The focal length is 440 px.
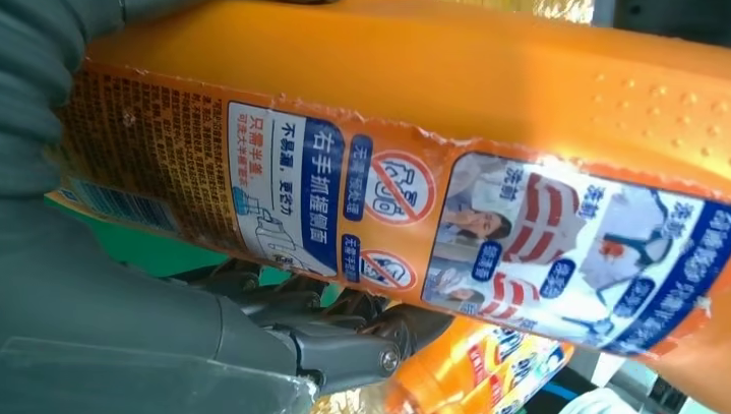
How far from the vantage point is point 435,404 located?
43.4 cm

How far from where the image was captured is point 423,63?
8.8cm

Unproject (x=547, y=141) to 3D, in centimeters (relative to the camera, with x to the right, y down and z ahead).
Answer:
(3.4, -1.2, 8.3)

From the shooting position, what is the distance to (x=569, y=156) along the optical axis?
0.083 meters

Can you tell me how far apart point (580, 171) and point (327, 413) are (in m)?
0.374

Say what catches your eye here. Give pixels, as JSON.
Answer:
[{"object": "bottle", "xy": [499, 96]}]

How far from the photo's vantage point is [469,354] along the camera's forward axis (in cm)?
42.9

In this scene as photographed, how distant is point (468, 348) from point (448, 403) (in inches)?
2.46

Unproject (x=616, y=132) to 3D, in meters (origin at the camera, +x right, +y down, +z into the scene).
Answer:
(0.047, -0.014, 0.081)

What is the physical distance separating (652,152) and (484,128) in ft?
0.099

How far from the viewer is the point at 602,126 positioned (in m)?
0.082

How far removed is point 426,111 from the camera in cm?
8.7

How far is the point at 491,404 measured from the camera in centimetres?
47.0

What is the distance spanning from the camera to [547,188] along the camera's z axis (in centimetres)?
8.5
